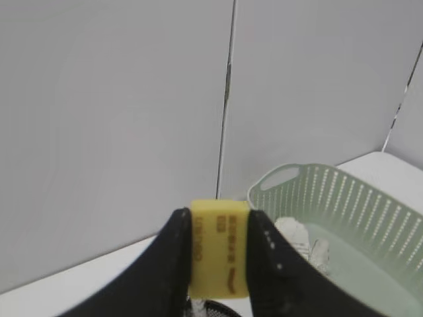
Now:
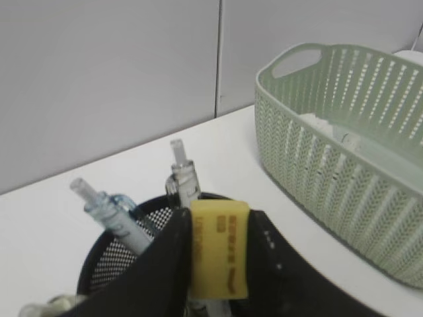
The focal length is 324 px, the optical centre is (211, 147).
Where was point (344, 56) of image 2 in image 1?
[317, 171]
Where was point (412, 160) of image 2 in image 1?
[374, 260]
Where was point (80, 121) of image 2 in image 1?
[110, 222]
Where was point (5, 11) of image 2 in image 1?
[73, 154]
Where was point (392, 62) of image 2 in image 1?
[353, 181]
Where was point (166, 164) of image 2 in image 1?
hidden
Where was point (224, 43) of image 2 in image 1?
[224, 159]
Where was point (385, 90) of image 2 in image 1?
[350, 200]
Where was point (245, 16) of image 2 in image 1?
[241, 140]
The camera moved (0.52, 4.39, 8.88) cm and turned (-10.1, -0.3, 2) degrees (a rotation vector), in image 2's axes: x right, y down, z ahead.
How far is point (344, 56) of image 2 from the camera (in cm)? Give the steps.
Same point in image 1: (317, 171)
Lens distortion: small
With the camera's turn undone = (317, 171) rotated by (10.1, 0.3, -2) degrees = (319, 110)
Parallax in y = 110 - 56 = 54 px
Pixels from centre = 110 - 147 = -37 px
Depth = (focal length × move down - pixels from centre × move ahead) / parallax = (324 × 4.39 - (-37) × 8.88) / 54 = (1422.36 - (-328.56)) / 54 = 1750.92 / 54 = 32.4 cm
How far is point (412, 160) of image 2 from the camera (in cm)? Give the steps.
Same point in image 1: (374, 260)
Lens distortion: small
With the camera's turn undone = (374, 260) rotated by (10.1, 0.3, -2) degrees = (372, 194)
Parallax in x = 372 - 412 = -40 px
Pixels from centre = 372 - 211 = 161 px
Depth = (focal length × move right - pixels from centre × move ahead) / parallax = (324 × 0.52 - 161 × 8.88) / (-40) = (168.48 - 1429.68) / (-40) = -1261.2 / (-40) = 31.5 cm
